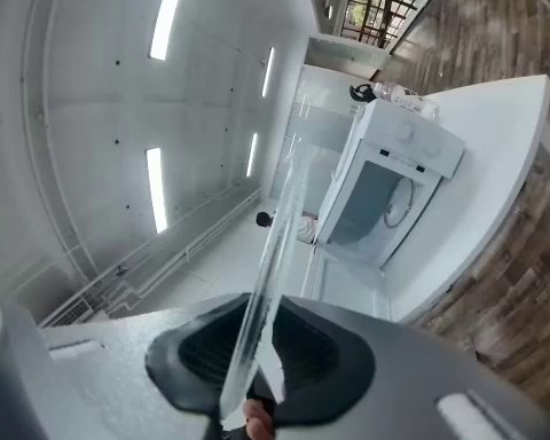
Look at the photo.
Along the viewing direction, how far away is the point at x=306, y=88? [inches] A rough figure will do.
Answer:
Roughly 136 inches
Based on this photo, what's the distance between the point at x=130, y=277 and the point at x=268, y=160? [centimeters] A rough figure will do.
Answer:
Roughly 416 centimeters
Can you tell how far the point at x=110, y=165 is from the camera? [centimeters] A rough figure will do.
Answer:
Roughly 157 centimeters
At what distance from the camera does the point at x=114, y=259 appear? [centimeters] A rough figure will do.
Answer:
Roughly 201 centimeters
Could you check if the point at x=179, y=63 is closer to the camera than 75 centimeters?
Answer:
No
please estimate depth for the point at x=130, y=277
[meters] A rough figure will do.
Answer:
Roughly 2.10 meters
